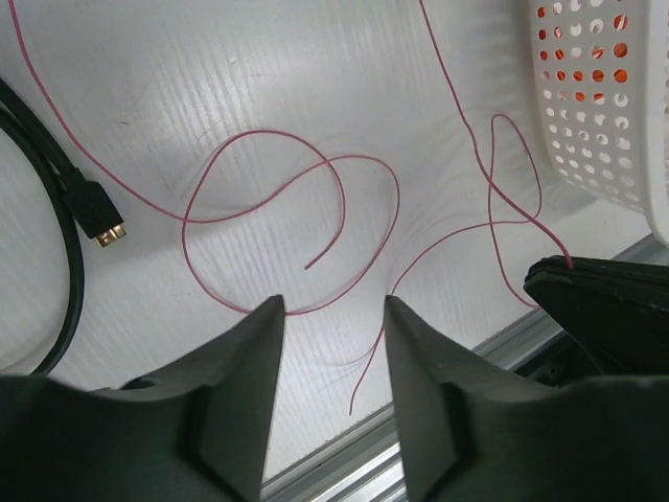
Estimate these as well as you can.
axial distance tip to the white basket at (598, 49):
11 centimetres.
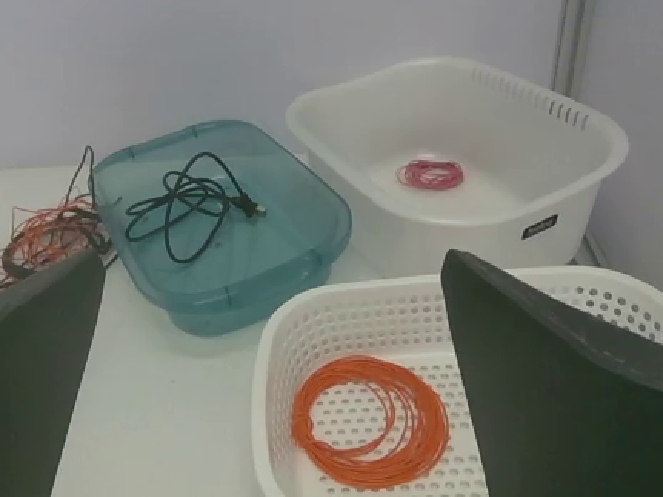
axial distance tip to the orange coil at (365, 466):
6 centimetres.
